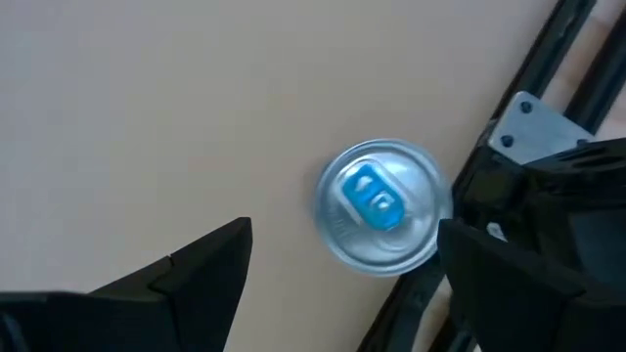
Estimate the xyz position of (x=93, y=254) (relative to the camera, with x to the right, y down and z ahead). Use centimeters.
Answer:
(-17.2, 5.9, 23.9)

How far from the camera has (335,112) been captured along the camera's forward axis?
25.1 centimetres

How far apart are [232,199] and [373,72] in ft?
0.495

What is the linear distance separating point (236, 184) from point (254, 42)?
0.368ft

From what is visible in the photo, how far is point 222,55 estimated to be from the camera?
0.803 feet

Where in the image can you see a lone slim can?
(383, 204)

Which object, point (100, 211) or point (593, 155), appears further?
point (100, 211)

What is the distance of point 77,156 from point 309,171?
178 mm

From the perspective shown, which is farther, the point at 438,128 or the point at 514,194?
the point at 438,128

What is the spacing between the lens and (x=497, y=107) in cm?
25.0

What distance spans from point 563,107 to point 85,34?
0.383 meters

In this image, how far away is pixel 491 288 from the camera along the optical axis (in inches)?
3.06

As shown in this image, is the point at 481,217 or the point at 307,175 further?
the point at 307,175

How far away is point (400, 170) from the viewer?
0.230 metres

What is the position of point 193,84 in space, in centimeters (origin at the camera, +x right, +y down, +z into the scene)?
(-9.7, -7.2, 24.3)

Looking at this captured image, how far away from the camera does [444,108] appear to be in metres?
0.256

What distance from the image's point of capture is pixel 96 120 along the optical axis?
0.239m

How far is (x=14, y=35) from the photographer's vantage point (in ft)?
0.770
